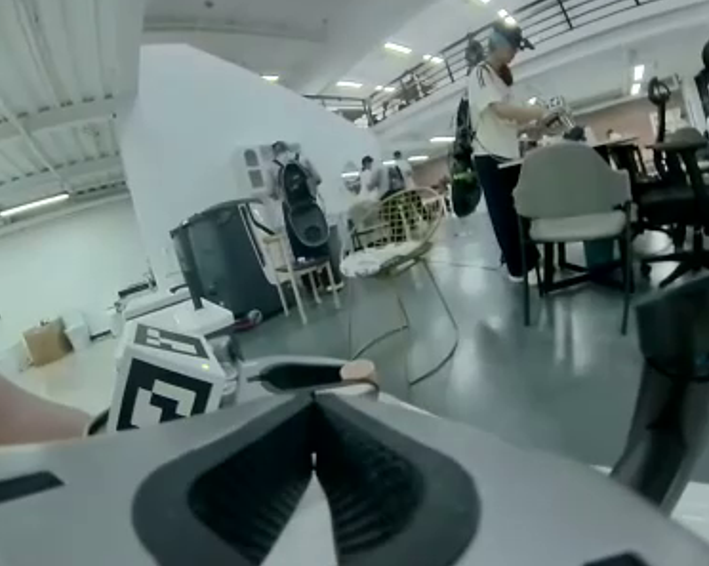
point (x=290, y=132) depth estimate: 11.7 ft
point (x=187, y=12) vs point (x=397, y=328) farther: point (x=187, y=12)
point (x=96, y=271) or point (x=467, y=145) nearer camera: point (x=467, y=145)
point (x=166, y=401) camera depth: 0.5 ft
